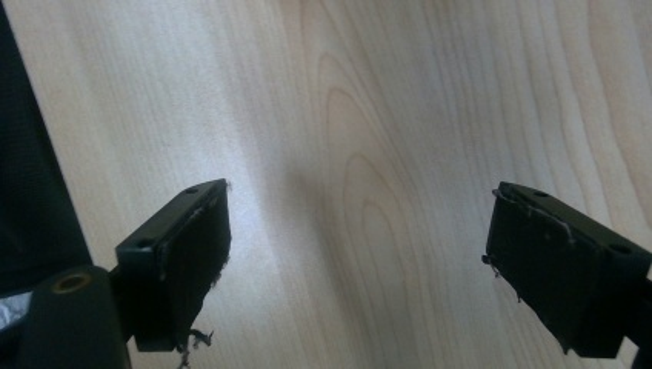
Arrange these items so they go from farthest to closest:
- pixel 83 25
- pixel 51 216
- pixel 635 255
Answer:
1. pixel 51 216
2. pixel 83 25
3. pixel 635 255

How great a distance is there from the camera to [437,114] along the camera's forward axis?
14.5 centimetres

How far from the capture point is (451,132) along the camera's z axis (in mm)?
146

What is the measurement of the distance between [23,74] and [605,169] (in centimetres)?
28.8

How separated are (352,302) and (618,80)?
15.2cm

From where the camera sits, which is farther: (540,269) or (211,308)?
(211,308)

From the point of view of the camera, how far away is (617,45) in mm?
143

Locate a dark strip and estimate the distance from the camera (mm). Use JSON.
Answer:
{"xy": [31, 171], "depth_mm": 190}

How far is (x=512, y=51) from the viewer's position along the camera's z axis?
0.143 metres

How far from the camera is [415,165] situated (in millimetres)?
147

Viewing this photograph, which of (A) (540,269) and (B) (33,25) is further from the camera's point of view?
(B) (33,25)

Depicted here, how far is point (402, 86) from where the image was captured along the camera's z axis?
0.144 m

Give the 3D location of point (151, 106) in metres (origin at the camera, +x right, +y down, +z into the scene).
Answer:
(-0.076, -0.034, 0.145)

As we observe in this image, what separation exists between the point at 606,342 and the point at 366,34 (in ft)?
0.421

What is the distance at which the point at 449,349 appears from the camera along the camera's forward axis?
0.154 metres

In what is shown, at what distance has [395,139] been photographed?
146 millimetres

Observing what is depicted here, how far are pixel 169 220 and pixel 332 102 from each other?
9.2 centimetres

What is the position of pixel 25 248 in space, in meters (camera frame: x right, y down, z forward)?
(-0.202, 0.043, 0.223)
